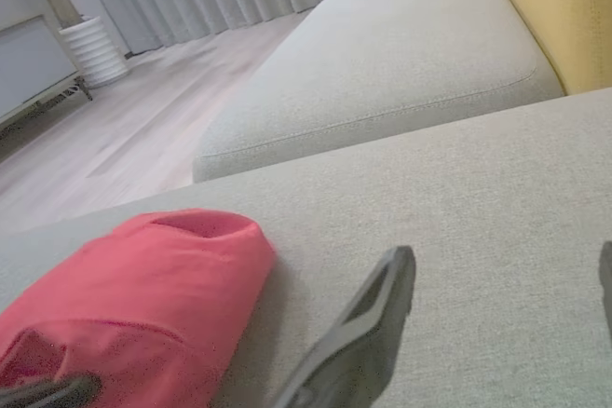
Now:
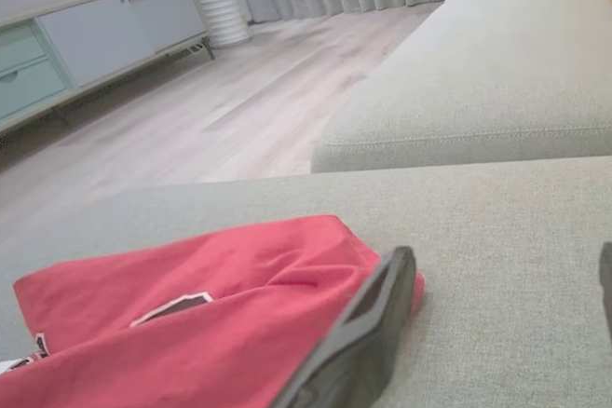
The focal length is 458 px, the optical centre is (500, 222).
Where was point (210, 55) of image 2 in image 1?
[87, 96]
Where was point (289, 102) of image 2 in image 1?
[180, 130]
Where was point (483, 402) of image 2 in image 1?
hidden
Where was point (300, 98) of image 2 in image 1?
[192, 123]
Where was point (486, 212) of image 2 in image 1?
[358, 185]
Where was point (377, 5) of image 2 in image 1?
[264, 16]
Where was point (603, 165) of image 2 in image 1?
[476, 121]
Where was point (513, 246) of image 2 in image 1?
[384, 210]
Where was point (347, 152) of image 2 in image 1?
[228, 160]
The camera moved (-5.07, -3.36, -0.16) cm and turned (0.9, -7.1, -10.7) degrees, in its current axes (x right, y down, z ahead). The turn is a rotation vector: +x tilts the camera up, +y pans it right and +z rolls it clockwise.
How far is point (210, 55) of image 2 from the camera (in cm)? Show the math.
Match in image 1: (87, 96)
Lens distortion: too large to triangulate
Depth by eye ≈ 289.5 cm
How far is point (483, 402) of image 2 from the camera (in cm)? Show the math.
Match in image 1: hidden, so can't triangulate
Depth by eye ≈ 24.8 cm
